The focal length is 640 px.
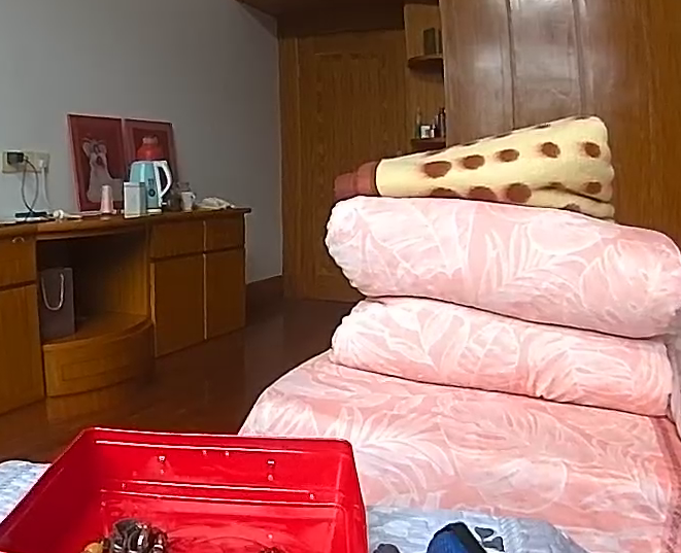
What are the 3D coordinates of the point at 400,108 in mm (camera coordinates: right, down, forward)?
(428, -1096, 4081)

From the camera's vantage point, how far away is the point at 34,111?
239.9 cm

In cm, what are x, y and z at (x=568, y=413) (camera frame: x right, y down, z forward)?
(38.9, 21.1, 99.5)

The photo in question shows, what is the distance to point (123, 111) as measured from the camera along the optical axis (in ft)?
9.650

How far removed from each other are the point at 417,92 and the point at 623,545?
340.1 cm

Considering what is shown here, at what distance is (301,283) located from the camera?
14.766ft

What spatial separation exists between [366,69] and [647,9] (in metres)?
1.943

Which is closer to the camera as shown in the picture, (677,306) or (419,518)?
(419,518)

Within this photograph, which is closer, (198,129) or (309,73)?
(198,129)

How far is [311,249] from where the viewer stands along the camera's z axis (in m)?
4.450

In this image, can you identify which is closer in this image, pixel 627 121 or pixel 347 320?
pixel 347 320

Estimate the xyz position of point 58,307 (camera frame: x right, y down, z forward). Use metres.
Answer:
(-0.974, 0.098, 2.044)

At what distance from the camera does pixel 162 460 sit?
54.6cm

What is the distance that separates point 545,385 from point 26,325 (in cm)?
160.0

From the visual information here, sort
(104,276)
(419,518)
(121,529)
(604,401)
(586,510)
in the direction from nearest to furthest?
(121,529), (419,518), (586,510), (604,401), (104,276)

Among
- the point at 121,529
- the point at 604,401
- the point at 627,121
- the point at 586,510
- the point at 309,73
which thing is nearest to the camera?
the point at 121,529

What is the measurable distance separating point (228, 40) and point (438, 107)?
4.491ft

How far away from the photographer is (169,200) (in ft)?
8.855

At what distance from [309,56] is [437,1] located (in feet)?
3.474

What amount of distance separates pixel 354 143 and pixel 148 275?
7.137ft

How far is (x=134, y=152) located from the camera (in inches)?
119.53

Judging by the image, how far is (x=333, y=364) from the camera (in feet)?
3.864

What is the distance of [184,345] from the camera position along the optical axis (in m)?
2.757
